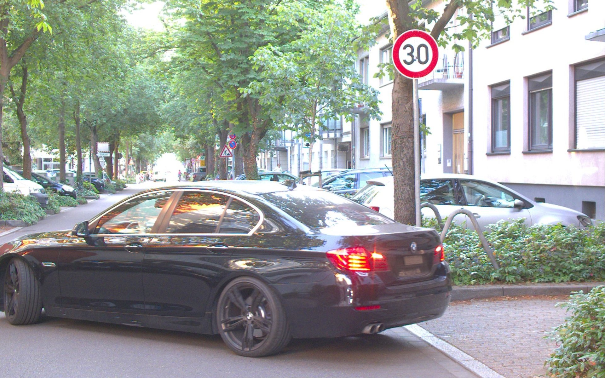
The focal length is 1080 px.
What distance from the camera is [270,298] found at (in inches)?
335

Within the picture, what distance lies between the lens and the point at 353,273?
27.6 ft

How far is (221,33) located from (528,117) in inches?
592

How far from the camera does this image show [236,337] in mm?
8902

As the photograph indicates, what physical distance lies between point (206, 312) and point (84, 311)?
165cm

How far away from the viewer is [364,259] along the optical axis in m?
8.48

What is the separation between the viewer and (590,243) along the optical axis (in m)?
14.4

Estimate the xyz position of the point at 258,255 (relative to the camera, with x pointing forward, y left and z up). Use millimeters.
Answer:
(8746, 341, -570)

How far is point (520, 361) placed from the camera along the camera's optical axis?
28.5ft

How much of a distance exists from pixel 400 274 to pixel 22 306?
3.95 meters

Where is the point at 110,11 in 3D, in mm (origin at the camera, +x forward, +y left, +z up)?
(35046, 6177, 5607)

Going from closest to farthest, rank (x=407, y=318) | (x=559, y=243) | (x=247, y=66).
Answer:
1. (x=407, y=318)
2. (x=559, y=243)
3. (x=247, y=66)

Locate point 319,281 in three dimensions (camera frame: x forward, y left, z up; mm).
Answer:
(8459, -153, -749)

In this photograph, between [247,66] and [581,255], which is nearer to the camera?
[581,255]

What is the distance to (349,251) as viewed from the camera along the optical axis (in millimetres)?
8438

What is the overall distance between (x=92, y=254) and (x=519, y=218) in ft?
26.1

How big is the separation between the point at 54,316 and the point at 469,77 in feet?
80.3

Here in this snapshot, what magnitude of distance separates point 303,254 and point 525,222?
7.86 m

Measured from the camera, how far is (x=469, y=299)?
40.3ft

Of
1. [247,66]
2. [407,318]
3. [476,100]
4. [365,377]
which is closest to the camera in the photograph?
[365,377]

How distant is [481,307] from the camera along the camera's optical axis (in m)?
12.1

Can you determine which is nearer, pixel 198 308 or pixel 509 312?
pixel 198 308

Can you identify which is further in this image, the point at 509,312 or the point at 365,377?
the point at 509,312
